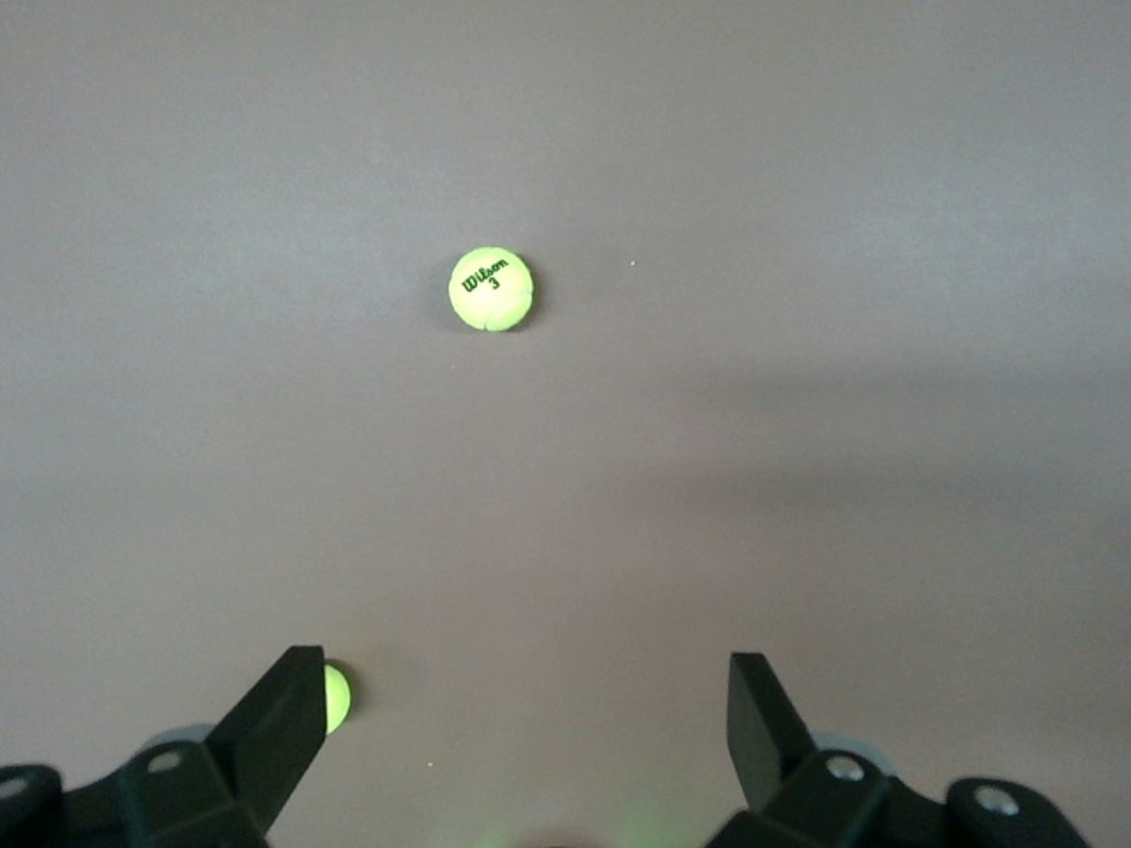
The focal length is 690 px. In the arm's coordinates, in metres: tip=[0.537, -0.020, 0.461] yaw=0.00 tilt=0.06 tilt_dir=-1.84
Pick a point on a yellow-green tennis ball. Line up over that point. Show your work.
Yellow-green tennis ball: pixel (492, 283)
Where the gripper would land: (567, 426)
Gap right in the image ≈ -0.056 m
Gap up in the image ≈ 0.125 m
Image right, in the arm's axes = (cos(yaw), sin(yaw)) = (cos(0.00), sin(0.00)) = (1.000, 0.000)
Image up, in the arm's axes = (-sin(yaw), cos(yaw)) = (0.000, 1.000)
Move = gap right × image right + gap up × image up = -0.056 × (1.000, 0.000) + 0.125 × (0.000, 1.000) = (-0.056, 0.125) m
New position = tip + move = (0.537, -0.020) + (-0.056, 0.125) = (0.481, 0.105) m
Length of the move = √((-0.056)² + 0.125²) = 0.137 m
Lined up to begin with (within 0.02 m)? 0.137 ≥ 0.02, so no
